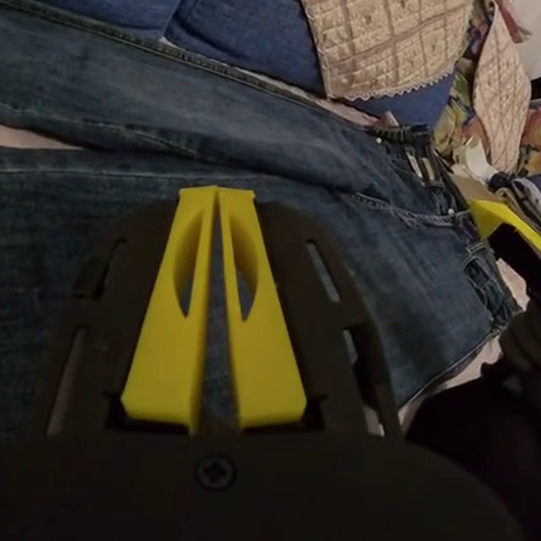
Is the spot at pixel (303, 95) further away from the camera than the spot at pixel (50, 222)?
yes
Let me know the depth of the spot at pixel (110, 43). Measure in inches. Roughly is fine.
25 inches
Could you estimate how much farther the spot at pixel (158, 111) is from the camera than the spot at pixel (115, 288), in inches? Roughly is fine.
20 inches
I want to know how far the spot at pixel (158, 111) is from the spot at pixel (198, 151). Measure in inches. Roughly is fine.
5 inches
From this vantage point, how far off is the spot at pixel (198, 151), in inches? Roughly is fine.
22 inches
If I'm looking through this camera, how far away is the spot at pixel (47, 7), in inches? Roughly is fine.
21 inches
